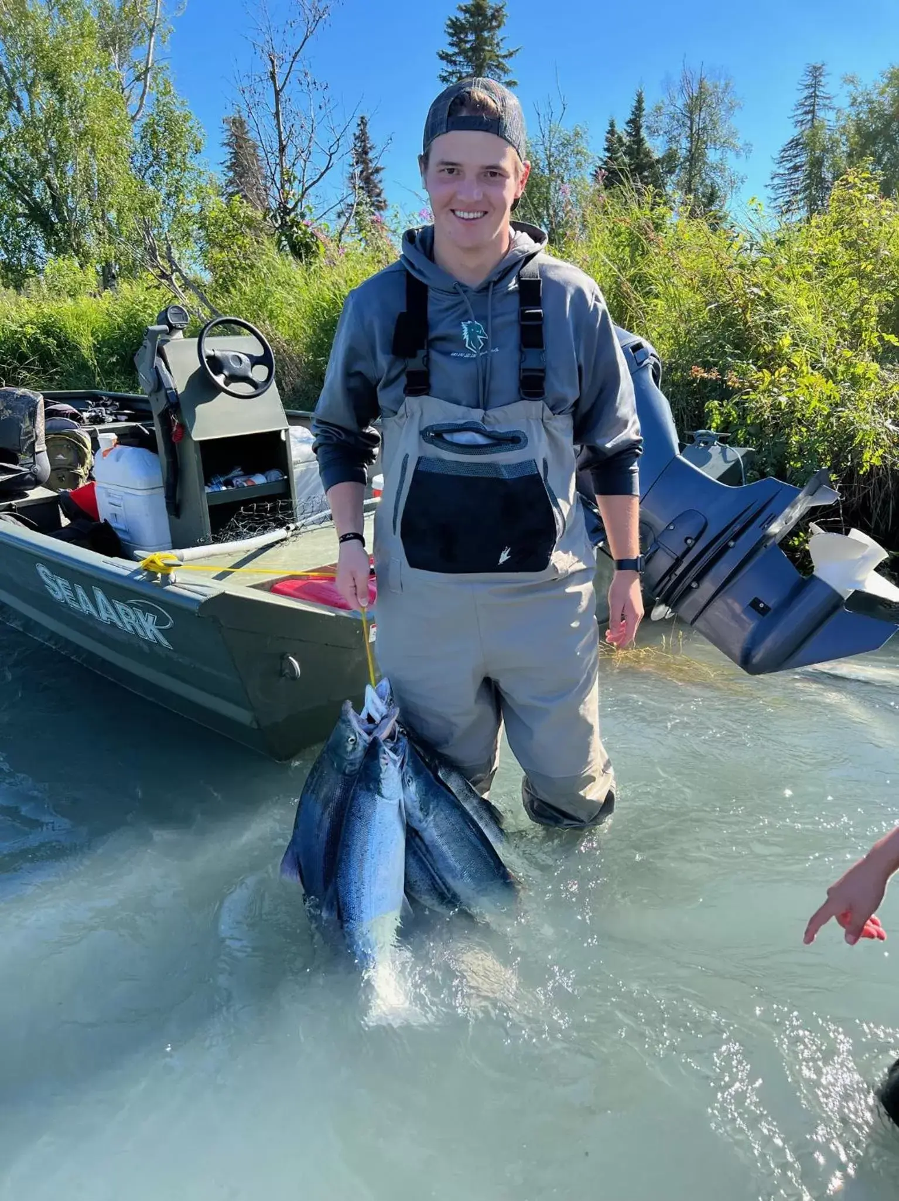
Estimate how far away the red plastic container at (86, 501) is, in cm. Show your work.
Edge pixels: (90, 481), (96, 521)
Actual size ≈ 25.1 cm
Size in the image = √((96 - 90)² + (521 - 481)²) = 40 px
Focal length ≈ 820 px
Depth = focal length × actual size / size in the image = 820 × 25.1 / 40 = 514.5 cm
